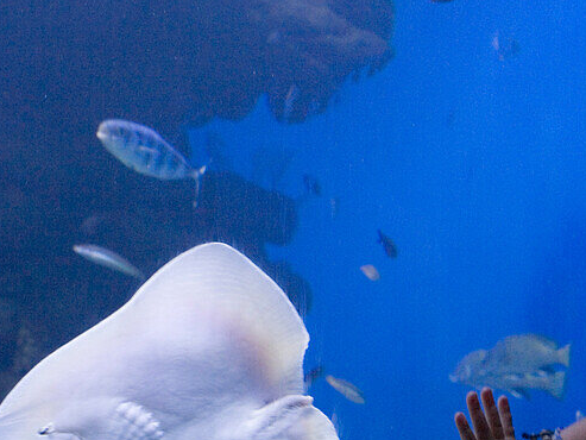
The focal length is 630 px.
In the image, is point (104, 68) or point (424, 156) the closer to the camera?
point (104, 68)

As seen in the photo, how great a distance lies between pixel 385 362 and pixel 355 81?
10.6m

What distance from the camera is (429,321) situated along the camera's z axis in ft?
59.7

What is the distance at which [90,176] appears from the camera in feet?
23.4

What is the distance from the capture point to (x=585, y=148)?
46.9 ft

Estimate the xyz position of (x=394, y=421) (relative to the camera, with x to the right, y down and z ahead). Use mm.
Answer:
(2844, 5642, 16853)

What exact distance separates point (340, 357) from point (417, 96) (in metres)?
8.86

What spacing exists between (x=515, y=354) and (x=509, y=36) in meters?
9.56

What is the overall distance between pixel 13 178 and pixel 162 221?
1517mm

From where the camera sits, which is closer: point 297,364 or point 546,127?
point 297,364

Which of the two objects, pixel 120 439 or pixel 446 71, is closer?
pixel 120 439

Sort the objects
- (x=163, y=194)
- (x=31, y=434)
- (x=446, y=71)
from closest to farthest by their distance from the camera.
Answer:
(x=31, y=434) → (x=163, y=194) → (x=446, y=71)

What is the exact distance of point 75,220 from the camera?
6.99m

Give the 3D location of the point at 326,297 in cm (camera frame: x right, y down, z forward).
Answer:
(128, 288, 2277)

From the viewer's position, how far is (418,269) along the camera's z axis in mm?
18483

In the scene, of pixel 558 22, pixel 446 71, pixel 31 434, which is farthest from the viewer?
pixel 446 71

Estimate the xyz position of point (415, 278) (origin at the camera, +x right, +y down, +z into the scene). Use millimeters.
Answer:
(3764, 1804, 18666)

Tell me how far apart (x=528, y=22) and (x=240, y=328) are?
14517 millimetres

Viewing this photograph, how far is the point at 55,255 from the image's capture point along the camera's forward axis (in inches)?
268

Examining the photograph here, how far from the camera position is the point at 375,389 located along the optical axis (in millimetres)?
18026

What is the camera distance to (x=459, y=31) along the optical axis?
14.6m

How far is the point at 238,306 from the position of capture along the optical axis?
119 centimetres

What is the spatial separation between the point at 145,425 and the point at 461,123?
16.8 metres
